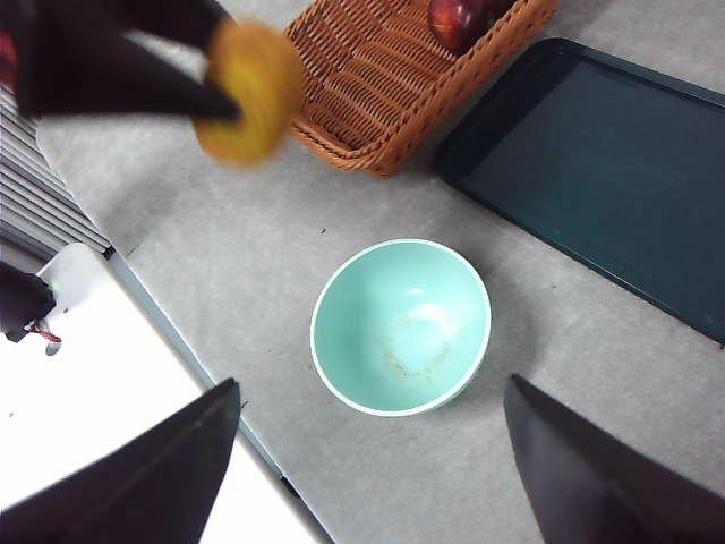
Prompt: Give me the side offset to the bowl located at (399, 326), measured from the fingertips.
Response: 2.0 cm to the right

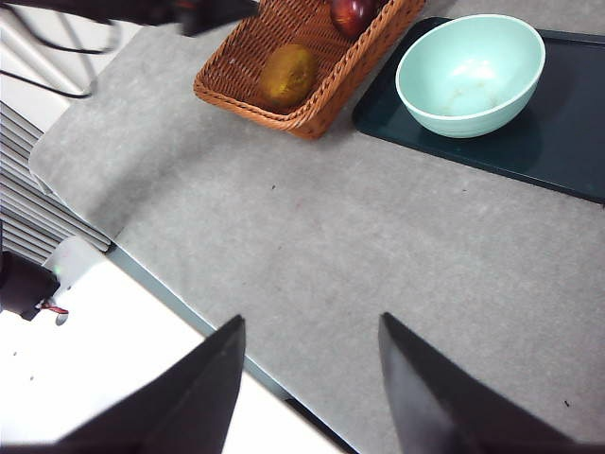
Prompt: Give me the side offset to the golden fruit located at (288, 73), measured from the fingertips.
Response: 2.3 cm to the left

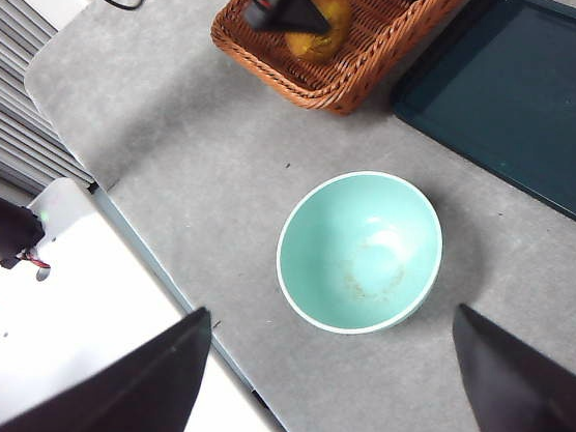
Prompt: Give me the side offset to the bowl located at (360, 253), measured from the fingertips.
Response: 2.3 cm to the right

